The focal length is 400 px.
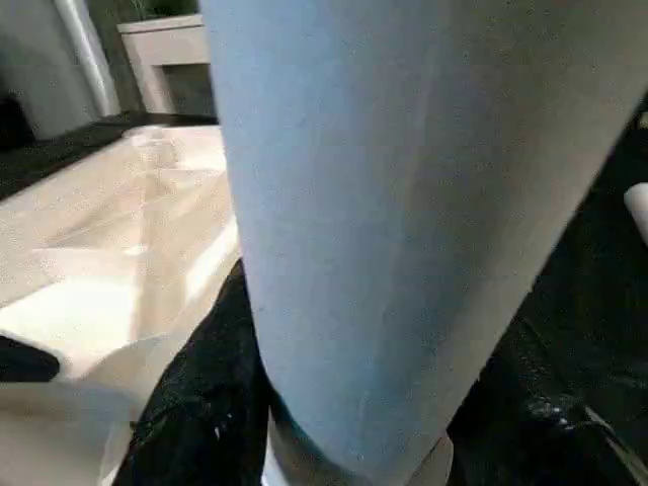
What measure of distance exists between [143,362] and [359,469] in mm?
201

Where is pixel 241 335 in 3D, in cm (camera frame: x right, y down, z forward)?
(-1.5, 1.6, 7.2)

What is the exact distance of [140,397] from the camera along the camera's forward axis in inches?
8.66

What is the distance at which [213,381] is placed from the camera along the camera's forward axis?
6.3 cm

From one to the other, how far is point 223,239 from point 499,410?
12.71 inches

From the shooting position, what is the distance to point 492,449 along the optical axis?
0.235 ft

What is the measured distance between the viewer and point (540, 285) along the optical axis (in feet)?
0.955

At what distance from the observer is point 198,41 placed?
712mm

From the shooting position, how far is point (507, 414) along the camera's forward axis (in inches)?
2.71

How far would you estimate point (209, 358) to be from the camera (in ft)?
0.219

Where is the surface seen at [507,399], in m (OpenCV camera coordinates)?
(0.032, 0.027, 0.069)

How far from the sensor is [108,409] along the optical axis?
224 mm

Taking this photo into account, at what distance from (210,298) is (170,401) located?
0.796ft
